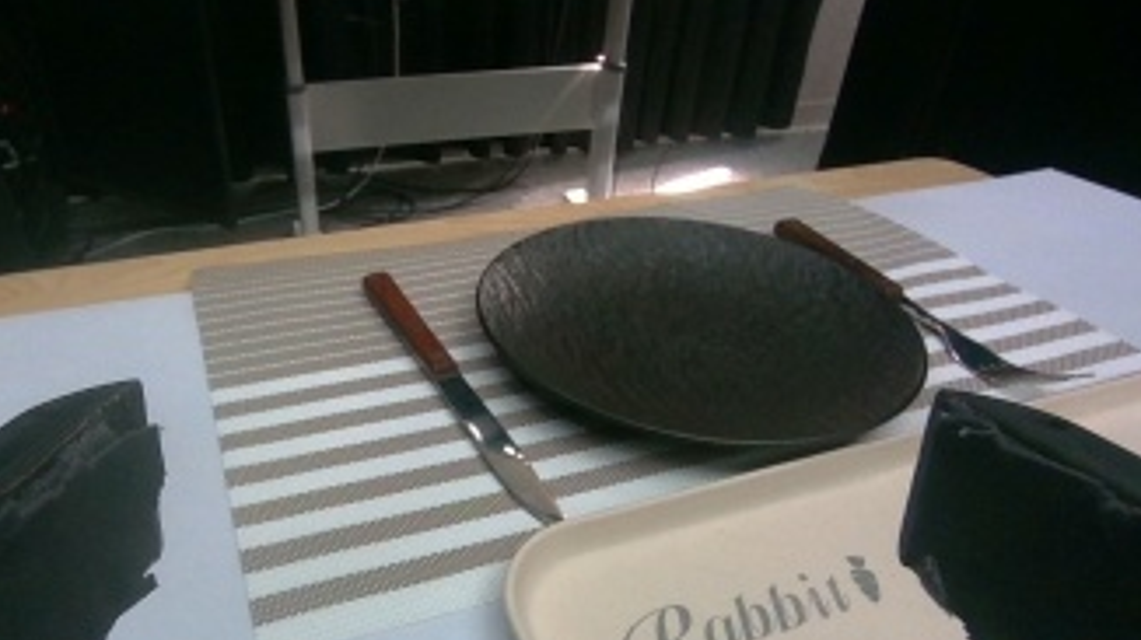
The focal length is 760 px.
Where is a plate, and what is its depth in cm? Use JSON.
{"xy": [687, 326], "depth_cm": 38.3}
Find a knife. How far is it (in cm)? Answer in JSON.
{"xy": [505, 463], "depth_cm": 30.5}
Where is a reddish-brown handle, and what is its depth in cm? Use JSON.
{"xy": [383, 292], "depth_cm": 40.5}
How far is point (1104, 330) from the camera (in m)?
0.401
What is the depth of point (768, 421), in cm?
31.1
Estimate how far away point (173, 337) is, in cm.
38.3
